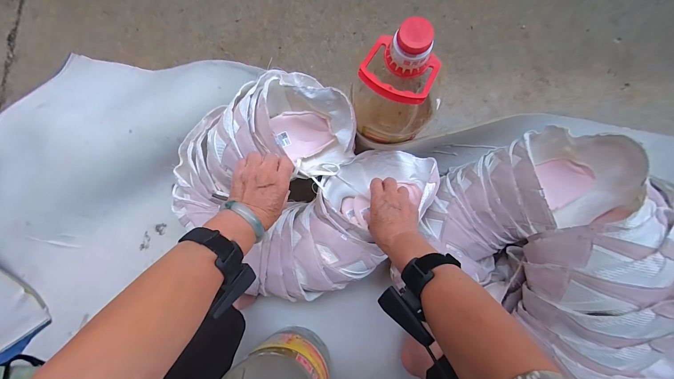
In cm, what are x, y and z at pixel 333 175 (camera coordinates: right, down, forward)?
(-0.7, -2.4, 51.0)

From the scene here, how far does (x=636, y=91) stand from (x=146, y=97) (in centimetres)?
115.8

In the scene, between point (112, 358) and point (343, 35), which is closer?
point (112, 358)

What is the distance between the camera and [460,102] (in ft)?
2.278

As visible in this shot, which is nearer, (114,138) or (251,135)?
(251,135)

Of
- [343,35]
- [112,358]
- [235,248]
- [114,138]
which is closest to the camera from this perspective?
[112,358]

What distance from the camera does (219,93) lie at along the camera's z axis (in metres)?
0.589

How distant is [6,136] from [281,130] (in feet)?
1.893

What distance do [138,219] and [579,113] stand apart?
1.064 m

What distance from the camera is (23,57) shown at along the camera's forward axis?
71.6 centimetres

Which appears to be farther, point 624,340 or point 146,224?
point 146,224

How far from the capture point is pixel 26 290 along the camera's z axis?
2.054ft

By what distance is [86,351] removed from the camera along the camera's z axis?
196 millimetres

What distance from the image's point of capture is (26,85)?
26.80 inches

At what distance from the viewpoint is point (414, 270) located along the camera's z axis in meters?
0.325

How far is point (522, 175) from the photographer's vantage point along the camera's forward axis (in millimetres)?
482

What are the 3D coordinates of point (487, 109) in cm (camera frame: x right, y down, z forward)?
(36.8, -19.4, 69.2)

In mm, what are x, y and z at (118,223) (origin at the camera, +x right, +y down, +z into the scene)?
(-490, 75, 637)

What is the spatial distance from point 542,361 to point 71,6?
116.3cm

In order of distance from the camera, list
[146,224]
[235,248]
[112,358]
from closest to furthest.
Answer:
[112,358]
[235,248]
[146,224]

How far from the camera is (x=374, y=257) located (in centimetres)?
46.7

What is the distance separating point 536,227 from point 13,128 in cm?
101.7

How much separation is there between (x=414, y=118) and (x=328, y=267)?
271 millimetres
